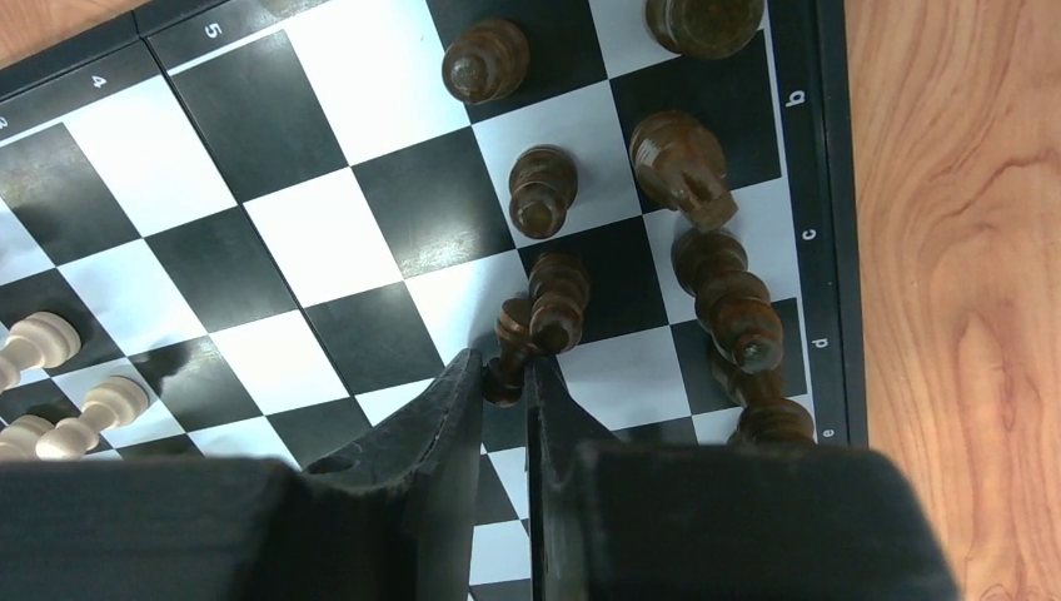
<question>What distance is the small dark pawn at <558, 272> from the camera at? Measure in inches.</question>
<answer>5.1 inches</answer>
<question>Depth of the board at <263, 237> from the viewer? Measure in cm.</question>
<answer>14.0 centimetres</answer>
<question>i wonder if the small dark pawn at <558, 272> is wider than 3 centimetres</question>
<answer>no</answer>
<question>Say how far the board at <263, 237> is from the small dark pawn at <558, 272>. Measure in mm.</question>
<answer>78 millimetres</answer>
